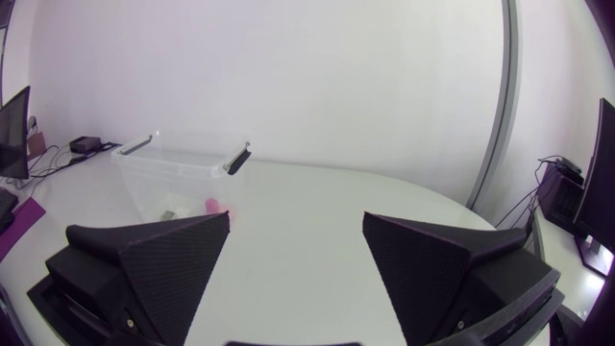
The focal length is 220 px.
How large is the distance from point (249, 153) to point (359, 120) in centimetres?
43.2

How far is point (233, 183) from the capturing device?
1.390 ft

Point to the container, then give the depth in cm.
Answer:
(178,172), 31.3 cm

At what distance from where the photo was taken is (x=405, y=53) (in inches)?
23.66

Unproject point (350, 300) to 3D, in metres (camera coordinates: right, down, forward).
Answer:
(0.084, 0.227, 0.301)

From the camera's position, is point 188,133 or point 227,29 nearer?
point 188,133

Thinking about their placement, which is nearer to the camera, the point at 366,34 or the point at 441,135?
the point at 366,34

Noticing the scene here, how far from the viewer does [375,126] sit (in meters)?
0.714

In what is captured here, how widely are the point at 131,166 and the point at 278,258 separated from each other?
33.8 cm

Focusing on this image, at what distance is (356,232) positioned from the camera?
46.3cm

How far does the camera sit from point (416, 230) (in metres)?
0.061

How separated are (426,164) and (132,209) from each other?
0.992 metres

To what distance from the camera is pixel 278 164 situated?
0.765 metres

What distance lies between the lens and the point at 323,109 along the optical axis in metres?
0.708

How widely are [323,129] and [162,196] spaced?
0.540 m

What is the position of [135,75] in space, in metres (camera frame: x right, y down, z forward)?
(-0.706, -0.375, 0.698)

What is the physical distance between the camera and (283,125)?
2.439 ft

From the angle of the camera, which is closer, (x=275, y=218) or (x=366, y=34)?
(x=275, y=218)
